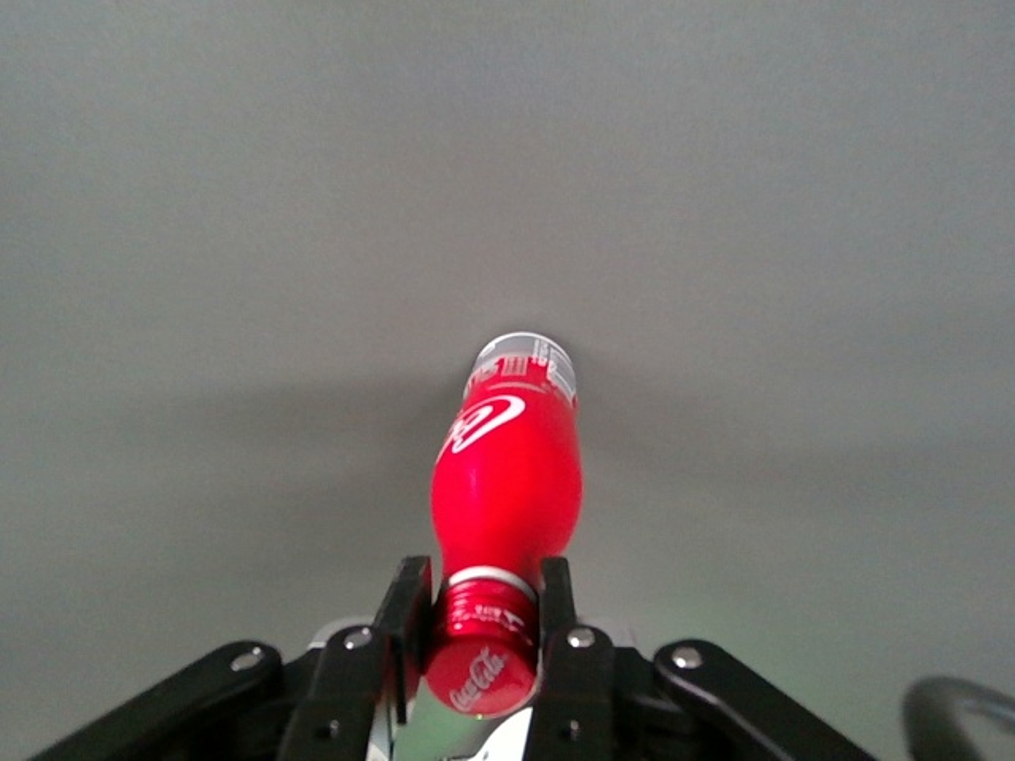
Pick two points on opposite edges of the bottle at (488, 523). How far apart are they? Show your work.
Real span ≈ 4.0 cm
Opposite edges: (434, 522), (573, 527)
Span in pixels = sqrt((573 - 434)^2 + (527 - 522)^2) = 139 px
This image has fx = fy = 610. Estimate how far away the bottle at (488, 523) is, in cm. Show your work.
Distance from the camera = focal length * real span / span in pixels = 610 * 4.0 / 139 = 17.6 cm
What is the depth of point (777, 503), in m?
0.343
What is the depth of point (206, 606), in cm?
37.4
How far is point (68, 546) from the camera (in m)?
0.359
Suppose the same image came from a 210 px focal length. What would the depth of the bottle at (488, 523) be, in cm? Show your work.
Distance from the camera = focal length * real span / span in pixels = 210 * 4.0 / 139 = 6.0 cm
